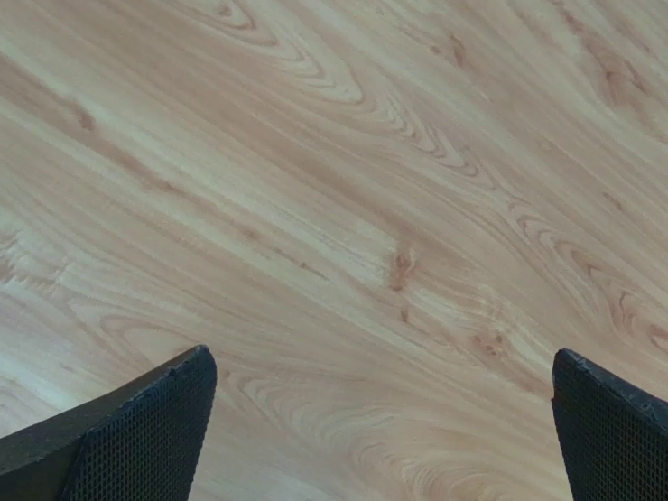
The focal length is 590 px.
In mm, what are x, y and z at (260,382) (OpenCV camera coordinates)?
(-43, 79, 351)

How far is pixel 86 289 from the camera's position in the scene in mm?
329

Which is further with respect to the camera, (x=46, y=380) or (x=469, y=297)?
(x=469, y=297)

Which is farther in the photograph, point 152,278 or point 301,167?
point 301,167

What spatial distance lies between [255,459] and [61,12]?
280 mm

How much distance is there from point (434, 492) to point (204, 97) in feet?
0.958

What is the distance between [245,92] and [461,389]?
244 mm

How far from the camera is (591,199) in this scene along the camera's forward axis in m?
0.473

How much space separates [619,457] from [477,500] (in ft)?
1.049

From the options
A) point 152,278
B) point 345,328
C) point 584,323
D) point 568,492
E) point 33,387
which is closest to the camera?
point 33,387

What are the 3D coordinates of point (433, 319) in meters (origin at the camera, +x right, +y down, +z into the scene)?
(0.069, 0.048, 0.399)

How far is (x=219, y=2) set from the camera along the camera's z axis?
1.281 ft

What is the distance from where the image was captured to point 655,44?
0.540 m

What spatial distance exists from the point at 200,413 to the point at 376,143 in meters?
0.302

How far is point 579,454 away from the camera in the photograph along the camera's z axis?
119mm

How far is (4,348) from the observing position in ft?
1.019

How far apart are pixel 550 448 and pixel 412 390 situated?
0.402ft

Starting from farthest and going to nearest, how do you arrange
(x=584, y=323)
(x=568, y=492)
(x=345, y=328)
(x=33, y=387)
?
(x=584, y=323)
(x=568, y=492)
(x=345, y=328)
(x=33, y=387)

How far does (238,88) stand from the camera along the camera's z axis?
38.3 cm

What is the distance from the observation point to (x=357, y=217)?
39.5 cm

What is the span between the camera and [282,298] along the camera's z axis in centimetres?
36.6

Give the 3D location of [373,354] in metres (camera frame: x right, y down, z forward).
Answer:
(0.026, 0.068, 0.379)

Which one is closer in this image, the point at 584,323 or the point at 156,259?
the point at 156,259
